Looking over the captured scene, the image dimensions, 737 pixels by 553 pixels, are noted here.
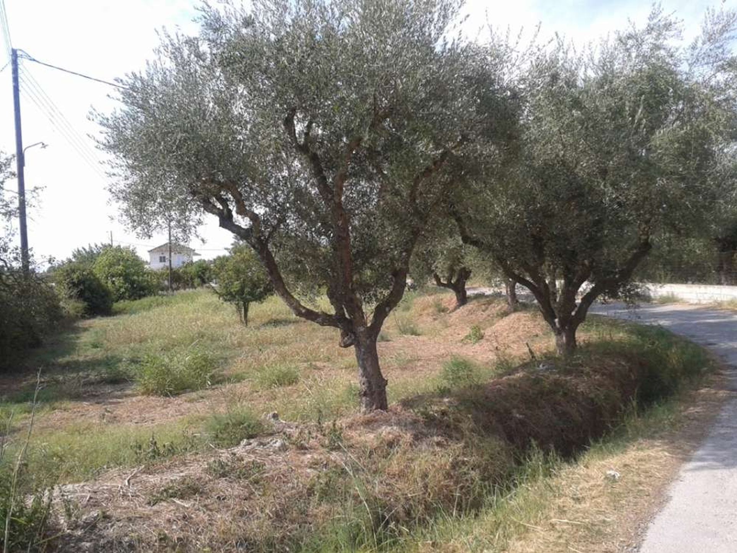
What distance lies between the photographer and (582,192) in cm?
963

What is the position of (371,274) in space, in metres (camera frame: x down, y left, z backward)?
(-0.02, -0.04, -8.37)

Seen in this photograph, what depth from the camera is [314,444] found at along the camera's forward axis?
652 centimetres

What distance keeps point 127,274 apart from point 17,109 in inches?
1038

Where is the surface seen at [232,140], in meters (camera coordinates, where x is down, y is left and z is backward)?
(-1.55, 1.55, -6.79)

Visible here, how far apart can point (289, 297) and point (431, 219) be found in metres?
2.43

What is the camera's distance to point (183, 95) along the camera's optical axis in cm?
683

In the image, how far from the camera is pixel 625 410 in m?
9.42

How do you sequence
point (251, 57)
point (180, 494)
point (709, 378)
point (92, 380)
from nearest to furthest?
point (180, 494)
point (251, 57)
point (709, 378)
point (92, 380)

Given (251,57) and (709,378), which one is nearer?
(251,57)

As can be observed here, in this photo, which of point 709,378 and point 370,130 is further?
point 709,378

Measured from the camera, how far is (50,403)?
12080 mm

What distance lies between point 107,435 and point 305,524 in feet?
16.3

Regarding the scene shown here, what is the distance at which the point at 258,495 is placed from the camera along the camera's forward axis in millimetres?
5375

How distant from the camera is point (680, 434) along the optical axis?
24.0 feet

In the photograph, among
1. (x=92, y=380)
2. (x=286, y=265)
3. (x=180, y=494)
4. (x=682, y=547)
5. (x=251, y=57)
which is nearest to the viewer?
(x=682, y=547)

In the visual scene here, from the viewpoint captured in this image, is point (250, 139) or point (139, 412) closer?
point (250, 139)

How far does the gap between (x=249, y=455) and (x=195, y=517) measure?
1.19m

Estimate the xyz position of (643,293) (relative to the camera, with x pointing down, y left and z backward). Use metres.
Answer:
(0.40, -6.44, -13.98)

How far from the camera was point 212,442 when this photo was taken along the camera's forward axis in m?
6.86

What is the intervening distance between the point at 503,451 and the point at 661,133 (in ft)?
18.3

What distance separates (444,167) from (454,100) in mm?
1093

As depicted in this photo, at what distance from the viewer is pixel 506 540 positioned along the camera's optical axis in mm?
4629
